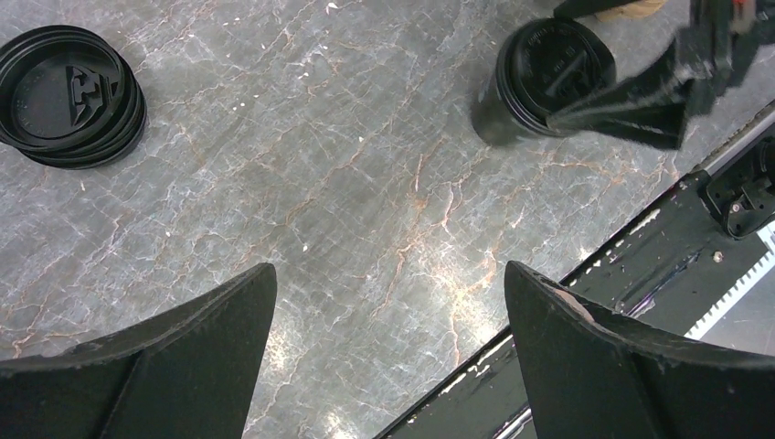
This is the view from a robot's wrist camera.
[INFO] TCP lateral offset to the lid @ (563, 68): 125 millimeters right
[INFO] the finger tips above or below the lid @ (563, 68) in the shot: below
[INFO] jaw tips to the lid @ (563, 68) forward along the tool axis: 183 millimeters
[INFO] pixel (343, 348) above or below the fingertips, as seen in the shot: below
